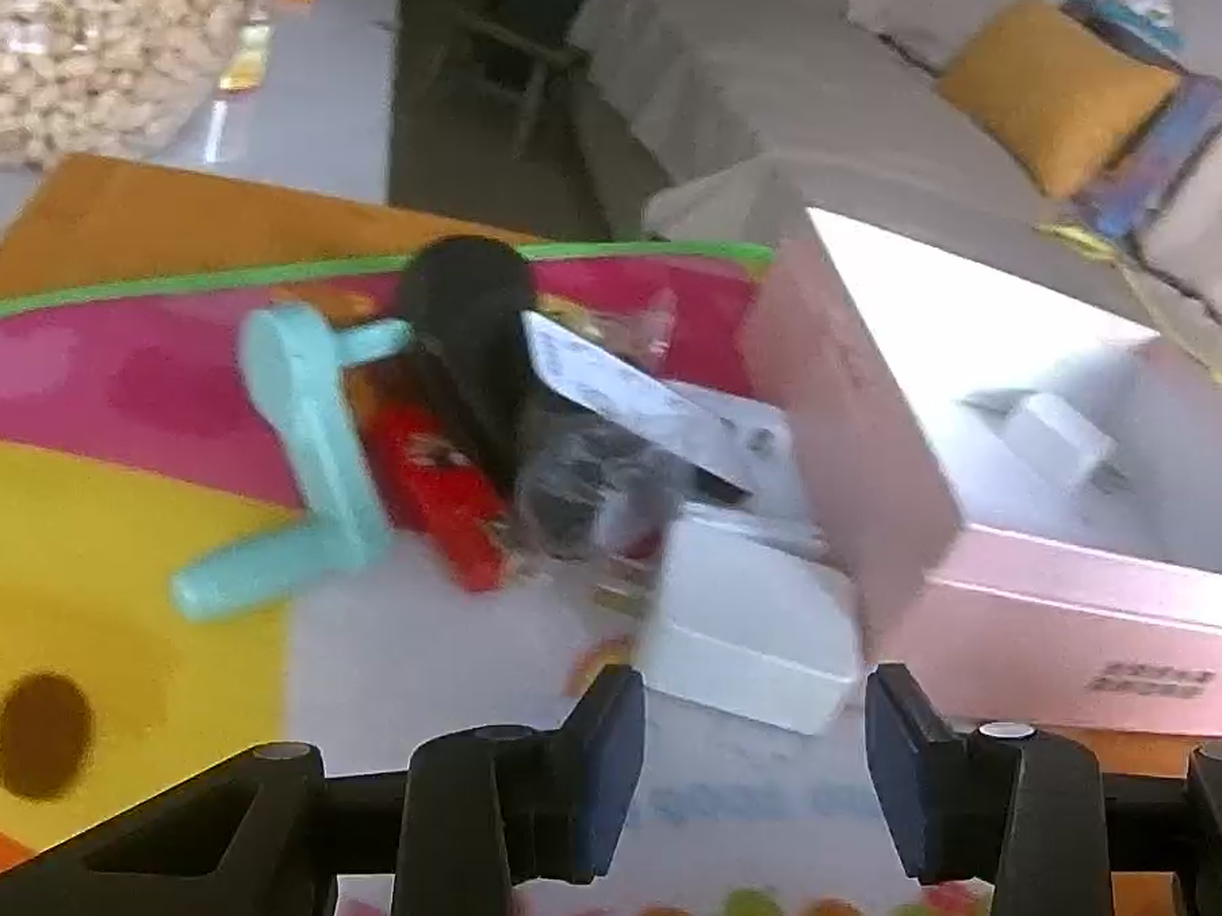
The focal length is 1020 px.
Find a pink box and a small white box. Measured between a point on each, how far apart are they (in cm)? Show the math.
Pink box: pixel (1157, 597), depth ≈ 27.5 cm
Small white box: pixel (751, 633), depth ≈ 25.0 cm
Difference in the image plane ≈ 11.7 cm
Depth difference = 27.5 - 25.0 = 2.5 cm
Total distance = √(difference in the image plane² + depth difference²) = √(11.7² + 2.5²) = 12.0 cm
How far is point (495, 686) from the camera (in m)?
0.234
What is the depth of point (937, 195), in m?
1.152
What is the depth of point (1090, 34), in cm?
143.5
